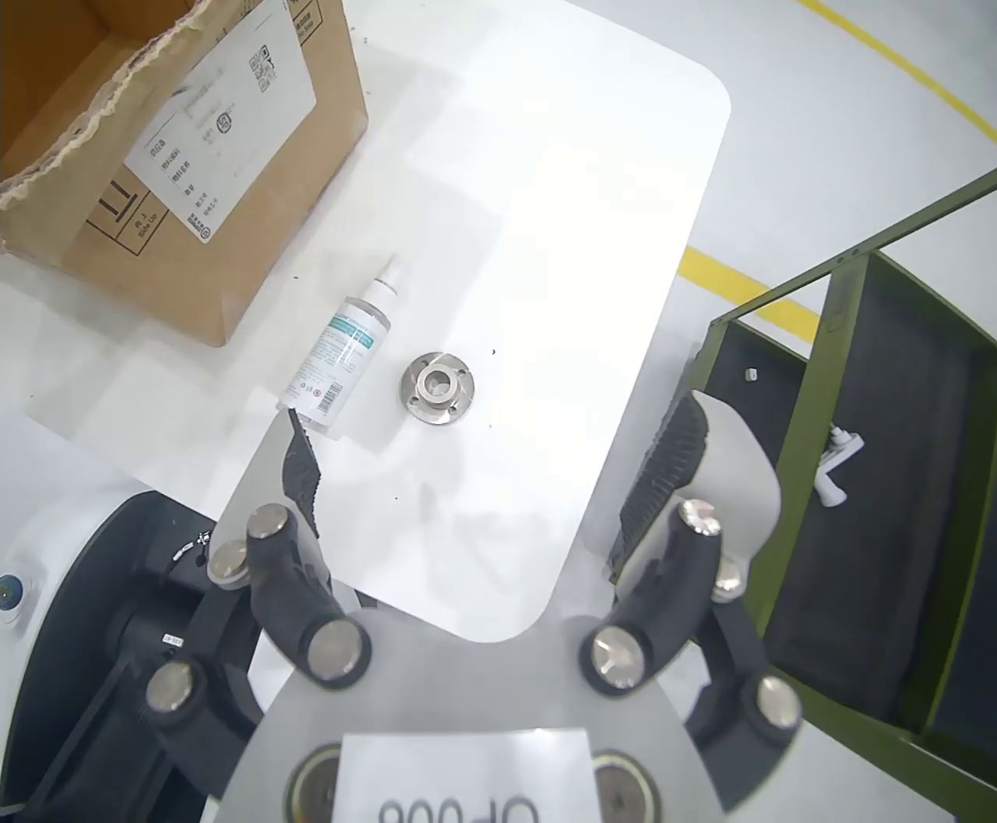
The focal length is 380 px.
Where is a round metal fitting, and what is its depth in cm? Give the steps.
Location: (438, 384)
Endpoints: (399, 388), (473, 388)
Span in pixels = 473 - 399 = 74 px
Real span ≈ 5.7 cm
Depth = focal length · real span / span in pixels = 380 · 5.7 / 74 = 29.3 cm
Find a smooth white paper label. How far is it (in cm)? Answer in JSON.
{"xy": [220, 129], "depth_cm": 19.4}
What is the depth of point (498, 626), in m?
0.28
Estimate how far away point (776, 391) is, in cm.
87.5
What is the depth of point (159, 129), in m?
0.16
